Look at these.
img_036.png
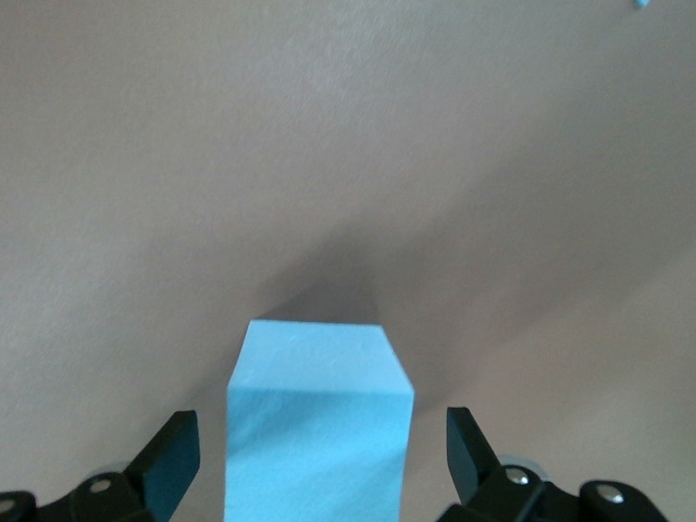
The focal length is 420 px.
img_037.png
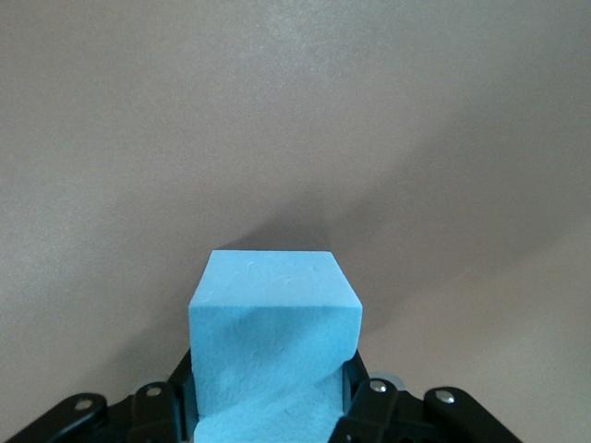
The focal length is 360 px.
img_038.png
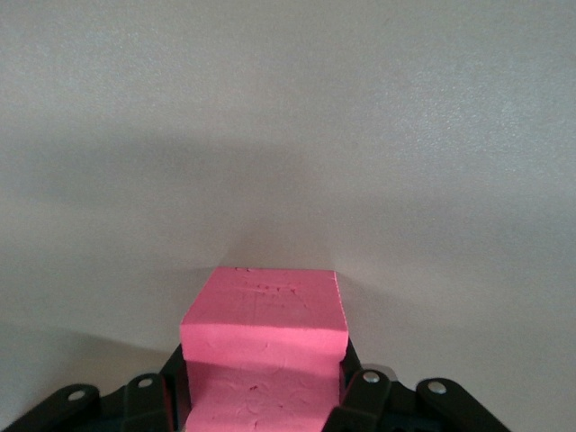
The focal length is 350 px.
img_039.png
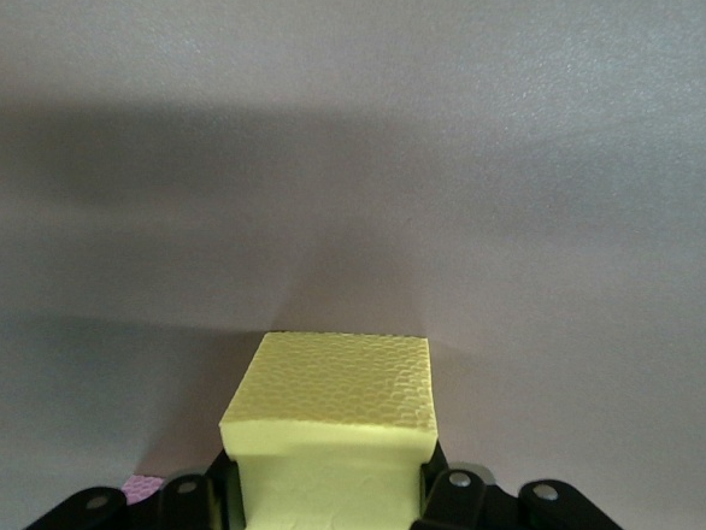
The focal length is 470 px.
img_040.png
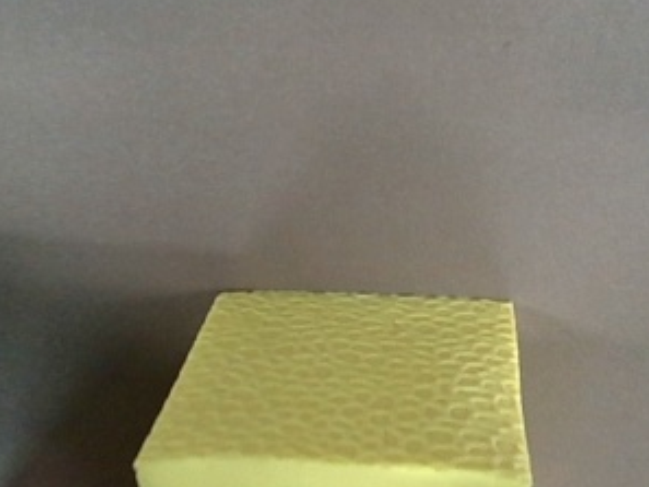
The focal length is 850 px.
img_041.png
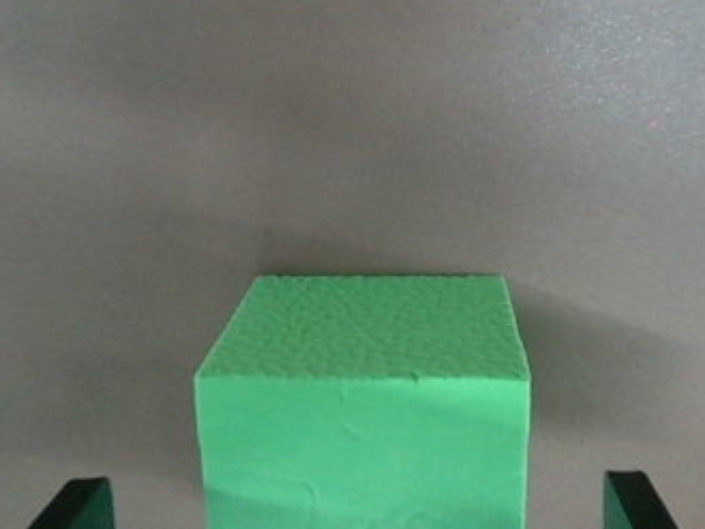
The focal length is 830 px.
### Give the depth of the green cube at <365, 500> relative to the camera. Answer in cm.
The distance from the camera to the green cube at <365, 500> is 15.3 cm.

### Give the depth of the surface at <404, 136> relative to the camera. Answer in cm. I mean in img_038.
The surface at <404, 136> is at a depth of 16.1 cm.

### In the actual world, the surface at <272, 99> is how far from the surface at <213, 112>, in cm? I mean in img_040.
Straight-line distance, the surface at <272, 99> to the surface at <213, 112>: 1.2 cm.

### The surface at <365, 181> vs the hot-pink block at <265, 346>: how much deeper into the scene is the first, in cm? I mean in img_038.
The difference in camera distance, the surface at <365, 181> minus the hot-pink block at <265, 346>, is 4.4 cm.

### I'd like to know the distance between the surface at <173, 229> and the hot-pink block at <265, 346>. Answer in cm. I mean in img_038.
The distance from the surface at <173, 229> to the hot-pink block at <265, 346> is 8.3 cm.

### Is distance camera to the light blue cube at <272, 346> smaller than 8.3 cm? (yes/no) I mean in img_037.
no

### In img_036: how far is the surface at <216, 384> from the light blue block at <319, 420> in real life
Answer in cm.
A string stretched from the light blue block at <319, 420> to the surface at <216, 384> would measure 7.7 cm.

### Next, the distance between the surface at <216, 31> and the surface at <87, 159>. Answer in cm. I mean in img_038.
The 3D distance between the surface at <216, 31> and the surface at <87, 159> comes to 8.7 cm.

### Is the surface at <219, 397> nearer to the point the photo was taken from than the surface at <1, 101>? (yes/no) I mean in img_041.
yes

